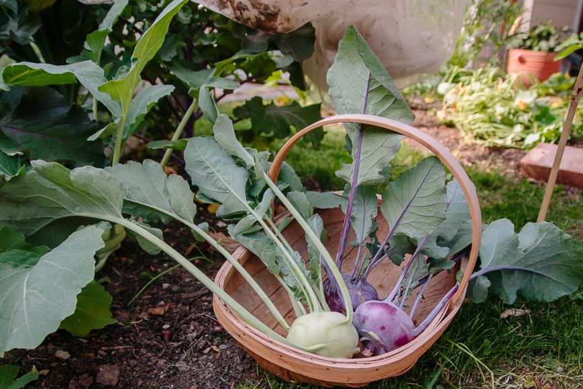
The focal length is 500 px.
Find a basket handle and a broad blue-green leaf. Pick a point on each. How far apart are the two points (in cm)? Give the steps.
Basket handle: pixel (431, 148), depth ≈ 62.8 cm
Broad blue-green leaf: pixel (368, 99), depth ≈ 73.5 cm
Gap in the image plane ≈ 10.4 cm
Depth gap = 73.5 - 62.8 = 10.7 cm
Distance = √(gap in the image plane² + depth gap²) = √(10.4² + 10.7²) = 14.9 cm
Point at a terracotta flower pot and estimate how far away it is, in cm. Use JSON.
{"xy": [532, 65], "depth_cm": 214.7}
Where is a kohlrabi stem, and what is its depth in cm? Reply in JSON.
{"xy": [206, 281], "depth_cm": 69.1}
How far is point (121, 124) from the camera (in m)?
0.794
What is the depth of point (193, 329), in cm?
82.5
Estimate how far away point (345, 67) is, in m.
0.741
